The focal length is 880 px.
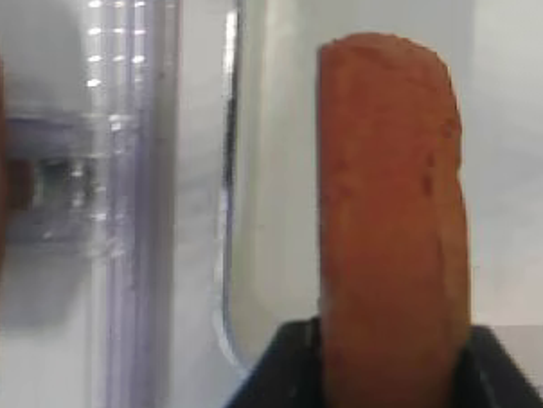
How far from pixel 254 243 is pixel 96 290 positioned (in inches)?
1.73

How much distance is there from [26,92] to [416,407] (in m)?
0.166

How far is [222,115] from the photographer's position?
0.239 meters

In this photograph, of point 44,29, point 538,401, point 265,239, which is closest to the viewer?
point 538,401

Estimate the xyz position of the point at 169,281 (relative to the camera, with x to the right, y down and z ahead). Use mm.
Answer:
(-28, 21, 250)

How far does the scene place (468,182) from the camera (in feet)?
0.825

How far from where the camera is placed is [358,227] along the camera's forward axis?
0.099 m

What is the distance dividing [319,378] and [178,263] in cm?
15.0

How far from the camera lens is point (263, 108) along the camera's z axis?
0.787 feet

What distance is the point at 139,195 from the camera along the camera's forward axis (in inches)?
9.55

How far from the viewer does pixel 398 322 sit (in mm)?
96

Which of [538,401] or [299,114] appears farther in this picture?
[299,114]

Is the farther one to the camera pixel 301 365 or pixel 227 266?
pixel 227 266

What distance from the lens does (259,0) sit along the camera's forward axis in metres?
0.231

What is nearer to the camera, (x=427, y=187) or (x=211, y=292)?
(x=427, y=187)

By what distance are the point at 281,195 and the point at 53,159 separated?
6.0cm

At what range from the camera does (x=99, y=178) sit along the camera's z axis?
0.787 ft

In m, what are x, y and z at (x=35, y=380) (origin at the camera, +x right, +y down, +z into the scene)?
(-0.064, 0.048, 0.255)

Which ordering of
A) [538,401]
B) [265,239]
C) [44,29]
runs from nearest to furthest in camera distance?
[538,401], [44,29], [265,239]

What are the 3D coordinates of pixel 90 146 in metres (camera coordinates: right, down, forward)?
(-0.047, -0.015, 0.237)

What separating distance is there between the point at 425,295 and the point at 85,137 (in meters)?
0.157

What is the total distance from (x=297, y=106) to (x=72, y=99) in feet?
0.191

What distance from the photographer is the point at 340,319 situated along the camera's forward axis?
0.321 feet
